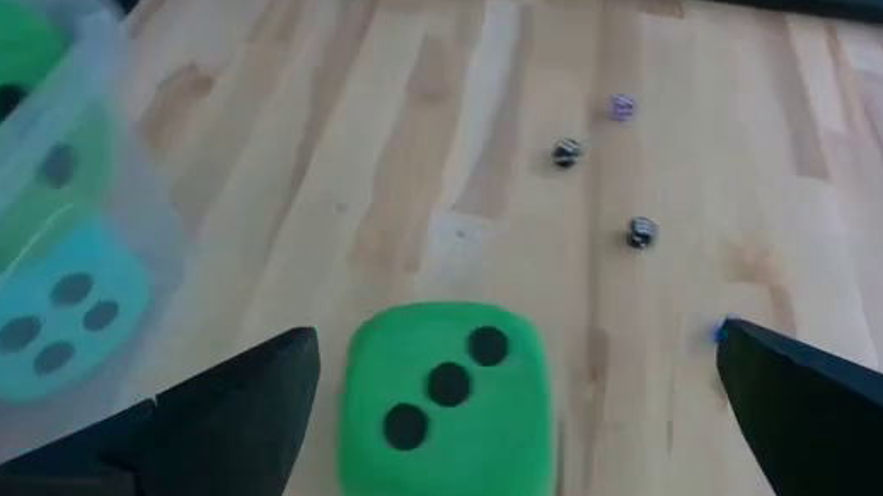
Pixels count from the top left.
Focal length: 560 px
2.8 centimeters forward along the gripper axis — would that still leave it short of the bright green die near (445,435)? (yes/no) yes
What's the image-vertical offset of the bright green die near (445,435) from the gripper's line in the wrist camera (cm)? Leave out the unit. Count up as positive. -6.9
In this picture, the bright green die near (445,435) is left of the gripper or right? left
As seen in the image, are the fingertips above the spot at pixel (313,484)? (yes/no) yes
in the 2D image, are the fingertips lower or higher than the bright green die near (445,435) higher
